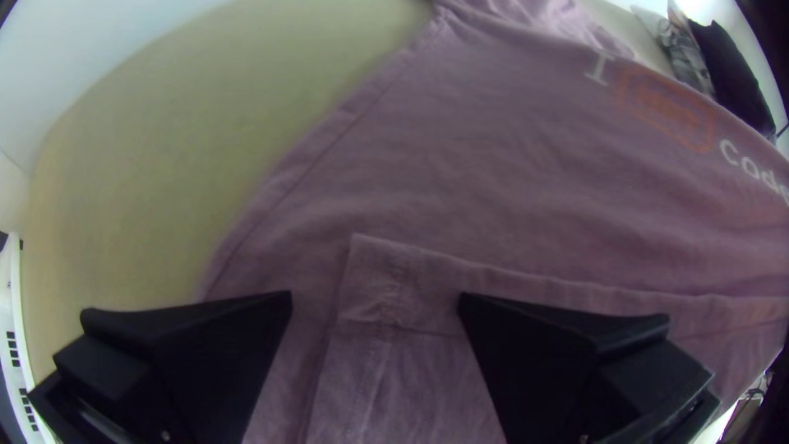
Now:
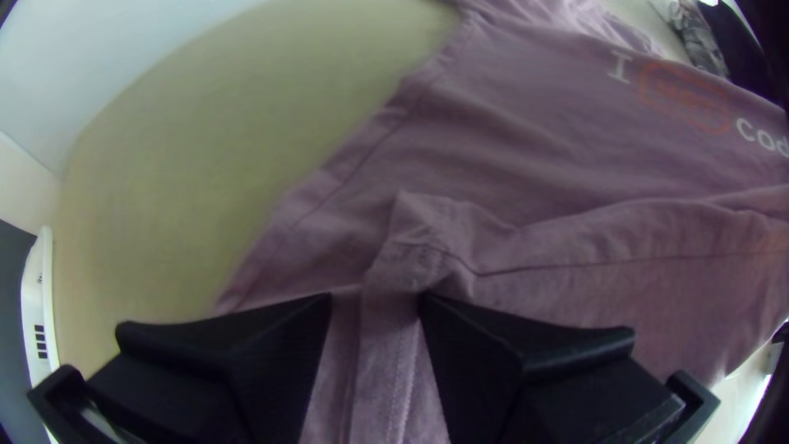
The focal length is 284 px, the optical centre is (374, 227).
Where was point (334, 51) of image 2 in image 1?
[294, 44]
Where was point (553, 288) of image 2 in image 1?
hidden
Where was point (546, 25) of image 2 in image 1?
[523, 27]
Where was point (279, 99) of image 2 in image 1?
[232, 96]
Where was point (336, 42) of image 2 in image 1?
[297, 35]
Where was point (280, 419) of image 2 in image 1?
on the gripper
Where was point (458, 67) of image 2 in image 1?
[424, 66]
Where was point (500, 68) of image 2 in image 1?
[470, 68]
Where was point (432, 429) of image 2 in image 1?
out of view
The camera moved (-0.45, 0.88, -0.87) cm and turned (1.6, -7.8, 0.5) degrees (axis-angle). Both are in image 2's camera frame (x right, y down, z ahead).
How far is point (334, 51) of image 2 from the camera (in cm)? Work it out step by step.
Same point in image 1: (294, 44)
Lens distortion: too large to triangulate
Depth by eye ≈ 17.6 cm
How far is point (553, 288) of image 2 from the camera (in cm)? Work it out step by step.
Same point in image 1: hidden, so can't triangulate
Depth by eye ≈ 10.4 cm
